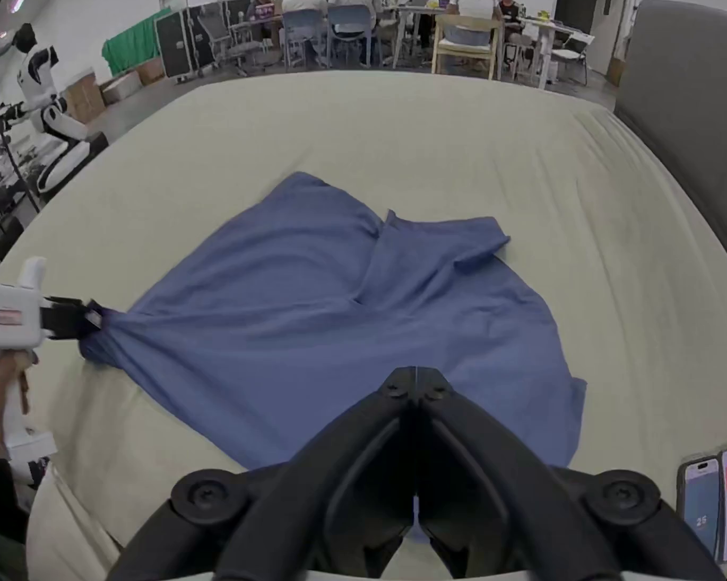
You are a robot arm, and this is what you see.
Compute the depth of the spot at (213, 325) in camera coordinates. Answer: Roughly 34.7 cm
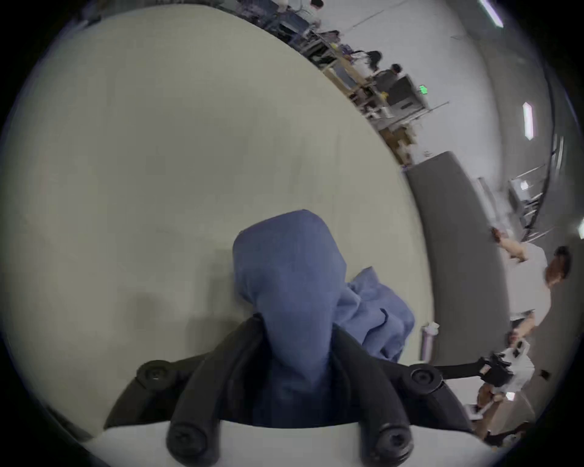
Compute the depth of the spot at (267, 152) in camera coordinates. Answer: Roughly 23.8 cm
